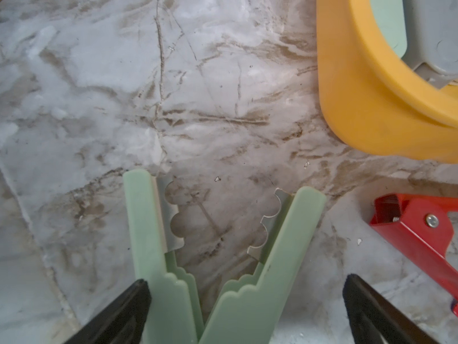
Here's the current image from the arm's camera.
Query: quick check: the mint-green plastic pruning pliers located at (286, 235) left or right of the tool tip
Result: Right.
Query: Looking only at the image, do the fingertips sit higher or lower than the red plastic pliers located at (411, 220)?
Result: Lower.
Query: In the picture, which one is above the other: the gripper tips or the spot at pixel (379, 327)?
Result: The gripper tips.
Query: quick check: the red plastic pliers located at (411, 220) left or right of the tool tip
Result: Right.
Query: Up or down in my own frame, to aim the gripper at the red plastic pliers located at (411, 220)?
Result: Up.
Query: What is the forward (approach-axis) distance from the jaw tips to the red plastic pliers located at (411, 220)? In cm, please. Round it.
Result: Approx. 2 cm.
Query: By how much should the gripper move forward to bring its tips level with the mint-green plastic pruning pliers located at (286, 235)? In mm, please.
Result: Approx. 17 mm.
